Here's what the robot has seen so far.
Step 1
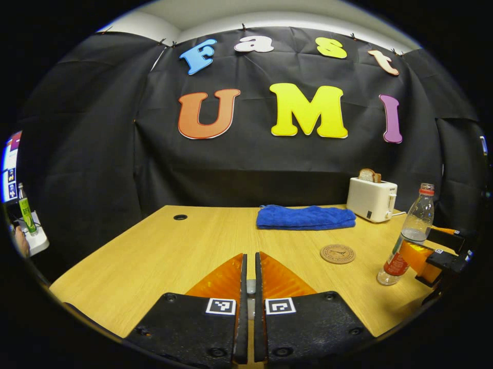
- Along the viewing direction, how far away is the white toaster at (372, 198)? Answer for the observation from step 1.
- 0.466 m
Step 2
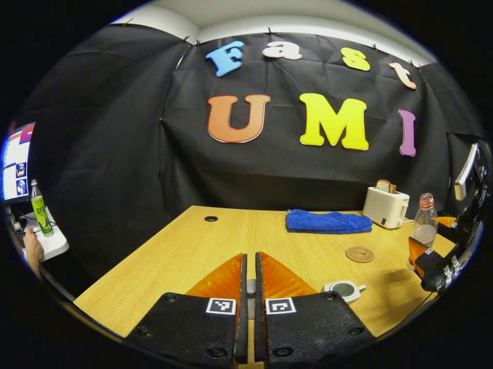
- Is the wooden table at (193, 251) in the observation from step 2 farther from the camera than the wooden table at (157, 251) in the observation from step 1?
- yep
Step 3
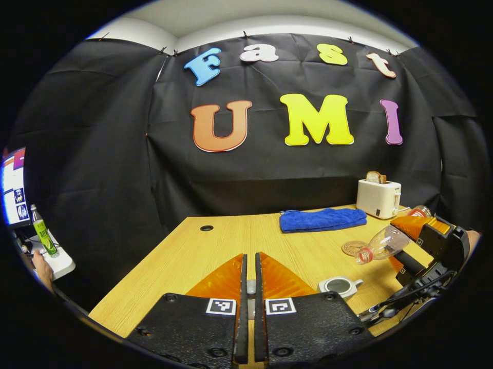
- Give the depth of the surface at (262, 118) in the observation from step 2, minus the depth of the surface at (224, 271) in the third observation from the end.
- 0.613 m
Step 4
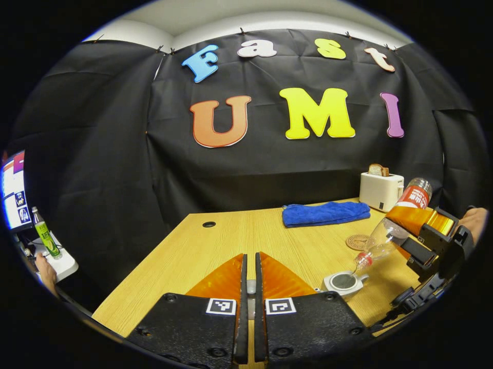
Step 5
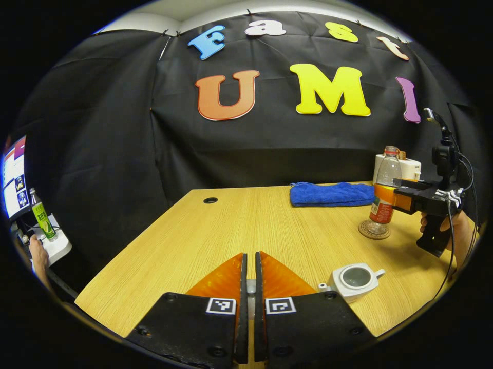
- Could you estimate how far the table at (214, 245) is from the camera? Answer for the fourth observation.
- 0.445 m
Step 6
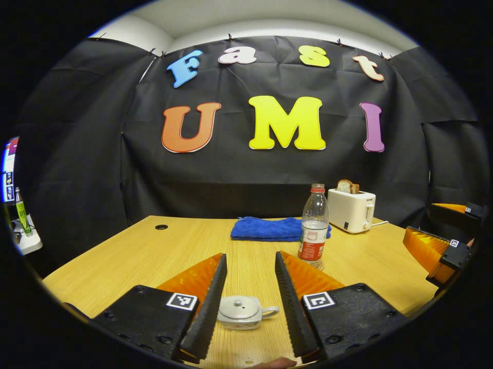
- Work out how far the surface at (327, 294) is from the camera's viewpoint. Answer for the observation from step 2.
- 0.058 m
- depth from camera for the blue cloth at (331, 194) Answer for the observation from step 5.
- 0.500 m
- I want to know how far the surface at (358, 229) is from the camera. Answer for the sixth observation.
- 0.468 m
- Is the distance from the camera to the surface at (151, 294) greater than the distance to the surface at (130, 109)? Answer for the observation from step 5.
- nope
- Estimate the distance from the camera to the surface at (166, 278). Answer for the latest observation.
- 0.269 m
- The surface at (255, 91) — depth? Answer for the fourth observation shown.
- 0.715 m
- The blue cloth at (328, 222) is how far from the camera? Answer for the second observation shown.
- 0.539 m
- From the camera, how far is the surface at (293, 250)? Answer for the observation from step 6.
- 0.429 m
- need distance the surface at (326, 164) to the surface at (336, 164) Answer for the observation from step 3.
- 0.052 m
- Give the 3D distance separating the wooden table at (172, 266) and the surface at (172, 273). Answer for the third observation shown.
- 0.032 m
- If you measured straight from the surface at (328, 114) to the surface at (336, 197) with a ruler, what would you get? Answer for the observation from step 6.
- 0.453 m
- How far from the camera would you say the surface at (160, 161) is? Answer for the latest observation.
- 0.722 m
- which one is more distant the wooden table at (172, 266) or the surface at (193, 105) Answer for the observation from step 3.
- the surface at (193, 105)
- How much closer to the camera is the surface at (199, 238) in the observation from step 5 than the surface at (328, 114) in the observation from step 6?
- 0.296 m
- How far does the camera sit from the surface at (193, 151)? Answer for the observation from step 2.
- 0.757 m
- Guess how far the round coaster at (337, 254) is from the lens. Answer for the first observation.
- 0.319 m
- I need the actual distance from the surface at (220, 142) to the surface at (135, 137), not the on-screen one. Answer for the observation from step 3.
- 0.455 m
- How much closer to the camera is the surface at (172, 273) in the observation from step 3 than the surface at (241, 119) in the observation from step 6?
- 0.411 m
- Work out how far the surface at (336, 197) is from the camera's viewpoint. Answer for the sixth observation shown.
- 0.590 m
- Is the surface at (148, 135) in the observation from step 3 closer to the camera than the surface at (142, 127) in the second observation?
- nope
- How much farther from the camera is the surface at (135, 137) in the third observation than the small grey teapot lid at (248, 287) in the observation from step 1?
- 0.574 m
